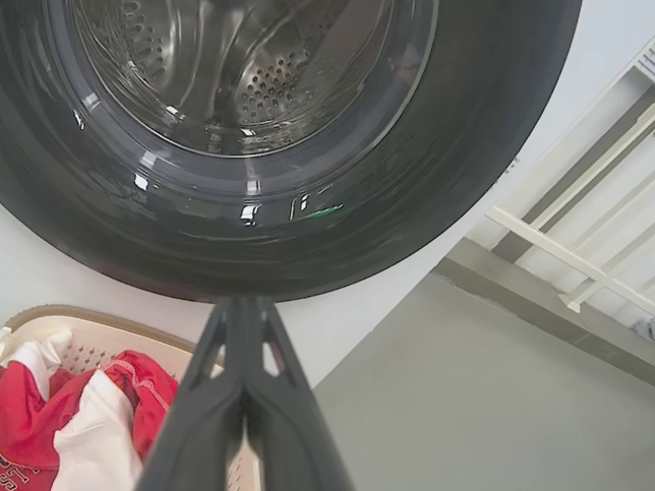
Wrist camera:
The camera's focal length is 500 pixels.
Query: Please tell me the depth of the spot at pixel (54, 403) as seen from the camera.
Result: 425 millimetres.
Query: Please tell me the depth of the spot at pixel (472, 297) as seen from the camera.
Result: 1573 millimetres.
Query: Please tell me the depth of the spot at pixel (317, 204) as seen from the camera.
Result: 487 millimetres.
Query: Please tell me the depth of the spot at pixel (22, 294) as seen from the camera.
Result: 475 millimetres.
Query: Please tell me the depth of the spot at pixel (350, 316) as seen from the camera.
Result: 542 millimetres.
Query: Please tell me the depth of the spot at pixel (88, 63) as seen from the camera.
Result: 390 millimetres.
